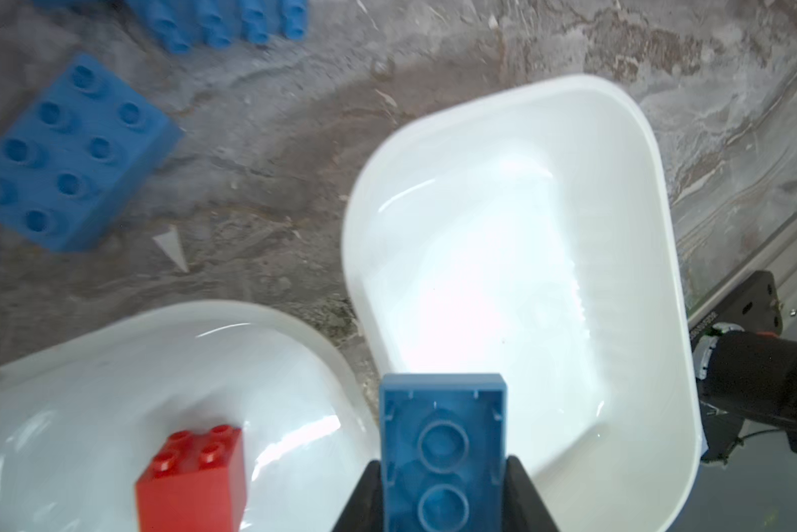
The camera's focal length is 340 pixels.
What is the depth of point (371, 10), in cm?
17.5
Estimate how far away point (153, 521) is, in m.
0.134
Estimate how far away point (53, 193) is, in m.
0.125
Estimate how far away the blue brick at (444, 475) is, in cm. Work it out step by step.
Physical size: about 3.0 cm
Opposite edges: (381, 475), (504, 475)
Apparent size = 504 - 381 = 123 px
Distance = focal length * physical size / apparent size = 340 * 3.0 / 123 = 8.3 cm
